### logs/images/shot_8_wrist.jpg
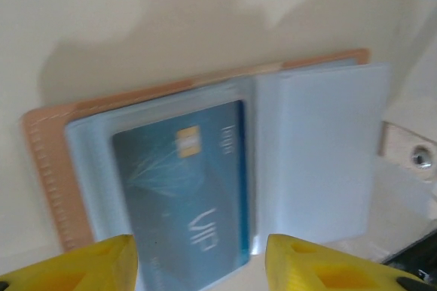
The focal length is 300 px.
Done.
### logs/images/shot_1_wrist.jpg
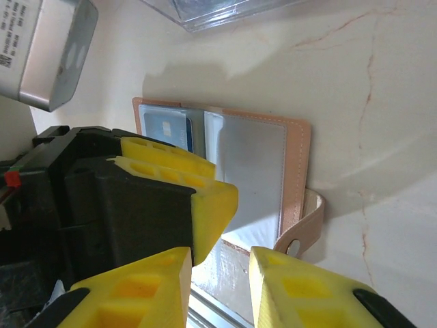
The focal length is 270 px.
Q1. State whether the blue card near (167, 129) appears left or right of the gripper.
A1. Left

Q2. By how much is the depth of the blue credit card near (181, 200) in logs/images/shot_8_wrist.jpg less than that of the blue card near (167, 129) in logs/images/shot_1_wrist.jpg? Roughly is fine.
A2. 8 cm

